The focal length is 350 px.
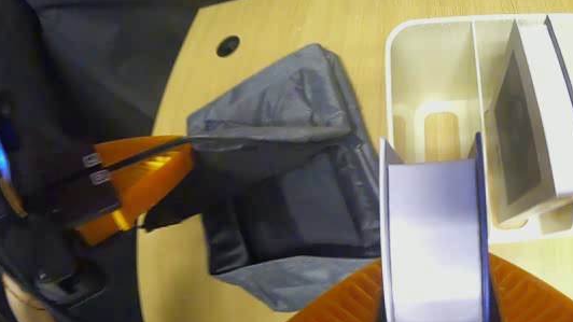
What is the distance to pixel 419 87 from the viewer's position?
39.9 centimetres

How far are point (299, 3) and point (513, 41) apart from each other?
491 mm

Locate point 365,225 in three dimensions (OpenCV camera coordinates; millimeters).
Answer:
(91, 89, 404)

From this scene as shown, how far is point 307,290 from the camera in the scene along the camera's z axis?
0.408 metres

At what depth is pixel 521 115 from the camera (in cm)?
22.7

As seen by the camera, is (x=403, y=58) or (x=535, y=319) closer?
(x=535, y=319)

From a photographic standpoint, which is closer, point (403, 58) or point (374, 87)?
point (403, 58)

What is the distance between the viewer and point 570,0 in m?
0.366

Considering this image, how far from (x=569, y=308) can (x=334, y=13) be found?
616 mm

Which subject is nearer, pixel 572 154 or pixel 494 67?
pixel 572 154

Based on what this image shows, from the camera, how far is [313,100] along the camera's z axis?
48.3cm

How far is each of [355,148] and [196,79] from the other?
1.301 ft

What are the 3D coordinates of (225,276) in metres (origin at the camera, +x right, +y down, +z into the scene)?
(-0.097, 0.178, 0.458)

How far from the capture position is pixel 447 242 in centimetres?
9.3

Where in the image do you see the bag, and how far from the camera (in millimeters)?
[295,196], 460 millimeters

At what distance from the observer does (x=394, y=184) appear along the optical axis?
0.339ft

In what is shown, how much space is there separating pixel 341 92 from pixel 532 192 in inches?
12.78

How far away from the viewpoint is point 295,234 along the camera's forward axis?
0.450 metres
